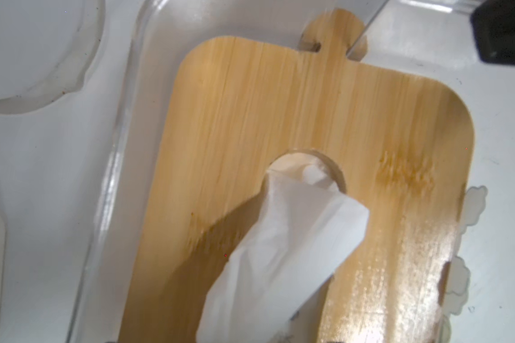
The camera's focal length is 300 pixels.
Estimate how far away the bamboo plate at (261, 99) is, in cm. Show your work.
True size ≈ 10.3 cm
Edge pixels: (145, 217), (444, 278)
Size in pixels = √((444 − 145)² + (278 − 217)²) = 305 px
Distance from the camera = focal length × true size / size in pixels = 300 × 10.3 / 305 = 10.1 cm
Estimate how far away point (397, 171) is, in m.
0.103
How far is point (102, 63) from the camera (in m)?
0.197
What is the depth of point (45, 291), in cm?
19.5
